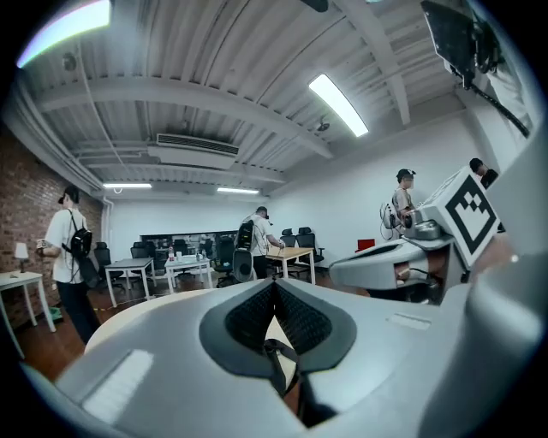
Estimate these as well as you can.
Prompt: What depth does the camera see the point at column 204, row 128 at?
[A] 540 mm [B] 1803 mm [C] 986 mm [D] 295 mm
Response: [B]

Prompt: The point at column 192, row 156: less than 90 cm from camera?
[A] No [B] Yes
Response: [A]

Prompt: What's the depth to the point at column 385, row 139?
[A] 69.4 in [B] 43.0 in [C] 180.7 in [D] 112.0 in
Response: [A]

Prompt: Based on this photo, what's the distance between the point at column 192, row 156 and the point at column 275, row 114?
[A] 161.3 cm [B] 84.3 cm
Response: [A]

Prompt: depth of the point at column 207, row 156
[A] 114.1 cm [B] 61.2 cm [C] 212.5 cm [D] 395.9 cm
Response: [C]

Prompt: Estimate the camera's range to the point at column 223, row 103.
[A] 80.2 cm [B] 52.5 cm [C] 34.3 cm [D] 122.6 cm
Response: [D]

